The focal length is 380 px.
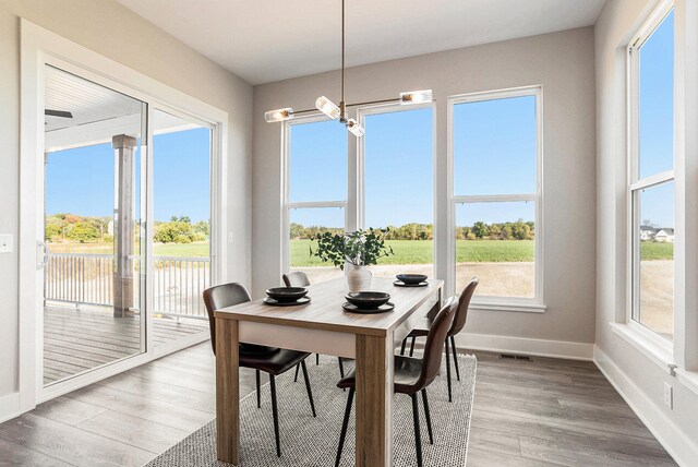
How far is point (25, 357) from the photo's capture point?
7.84ft

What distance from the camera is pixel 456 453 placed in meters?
1.92

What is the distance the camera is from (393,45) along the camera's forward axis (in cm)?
367

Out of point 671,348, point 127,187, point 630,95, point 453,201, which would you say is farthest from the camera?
point 453,201

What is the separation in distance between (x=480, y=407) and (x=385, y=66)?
3.35m

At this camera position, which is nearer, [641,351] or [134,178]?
[641,351]

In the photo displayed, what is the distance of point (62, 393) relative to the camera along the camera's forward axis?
2631 mm

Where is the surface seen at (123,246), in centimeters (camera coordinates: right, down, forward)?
(-192, 11, 321)

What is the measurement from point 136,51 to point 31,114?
1.08m

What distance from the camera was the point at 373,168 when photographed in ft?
13.7

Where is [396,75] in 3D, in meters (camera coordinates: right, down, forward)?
(0.50, -1.67, 3.99)

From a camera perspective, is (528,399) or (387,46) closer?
(528,399)

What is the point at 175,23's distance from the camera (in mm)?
3273

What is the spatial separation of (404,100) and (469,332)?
239 cm

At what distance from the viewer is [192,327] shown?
4070 mm

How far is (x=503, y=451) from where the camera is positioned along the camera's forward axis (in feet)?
6.40

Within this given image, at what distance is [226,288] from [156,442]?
886 millimetres

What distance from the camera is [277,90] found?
4551 mm

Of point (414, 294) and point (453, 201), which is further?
point (453, 201)

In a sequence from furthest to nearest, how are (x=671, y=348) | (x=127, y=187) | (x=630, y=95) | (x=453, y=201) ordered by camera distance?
1. (x=453, y=201)
2. (x=127, y=187)
3. (x=630, y=95)
4. (x=671, y=348)

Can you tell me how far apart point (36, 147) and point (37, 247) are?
655mm

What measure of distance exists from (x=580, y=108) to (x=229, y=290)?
3.34 meters

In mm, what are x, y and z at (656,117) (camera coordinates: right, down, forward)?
(1963, -743, 2410)
